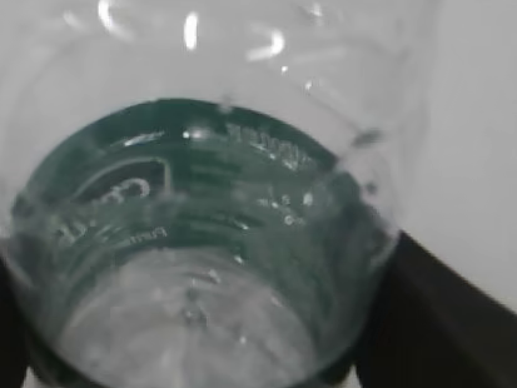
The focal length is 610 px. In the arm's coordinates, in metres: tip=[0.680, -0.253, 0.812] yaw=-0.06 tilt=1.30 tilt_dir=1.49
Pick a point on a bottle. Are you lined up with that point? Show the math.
Bottle: pixel (205, 33)
Going straight down, the gripper lands at: (169, 379)
Gap right in the image ≈ 0.020 m
Gap up in the image ≈ 0.197 m
Image right, in the arm's axes = (cos(yaw), sin(yaw)) = (cos(-0.06), sin(-0.06)) = (0.998, -0.060)
Image up, in the arm's axes = (-sin(yaw), cos(yaw)) = (0.060, 0.998)
Move = gap right × image right + gap up × image up = 0.020 × (0.998, -0.060) + 0.197 × (0.060, 0.998) = (0.032, 0.195) m
Goal = tip + move = (0.680, -0.253) + (0.032, 0.195) = (0.712, -0.058) m
Distance to move = √(0.032² + 0.195²) = 0.198 m
Lined up (within 0.02 m)? 0.198 ≥ 0.02, so no
